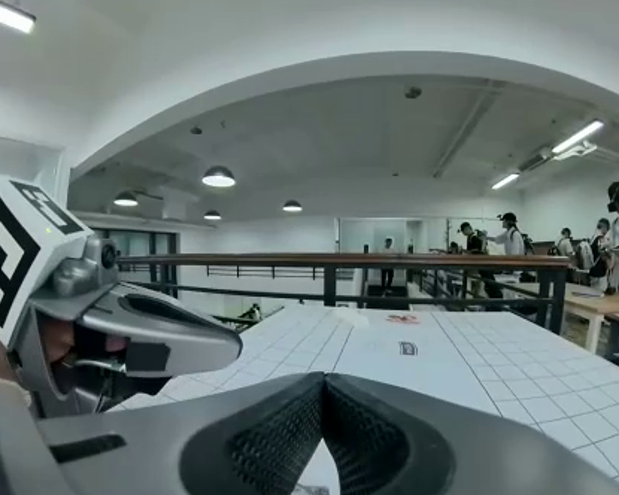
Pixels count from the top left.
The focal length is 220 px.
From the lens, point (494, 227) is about 411 centimetres away.
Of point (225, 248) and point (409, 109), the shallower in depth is point (409, 109).
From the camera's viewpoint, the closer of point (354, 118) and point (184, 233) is point (354, 118).
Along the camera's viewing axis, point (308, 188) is 522 centimetres out.
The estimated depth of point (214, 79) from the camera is 118 centimetres.
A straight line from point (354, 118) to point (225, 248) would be 421 centimetres long.
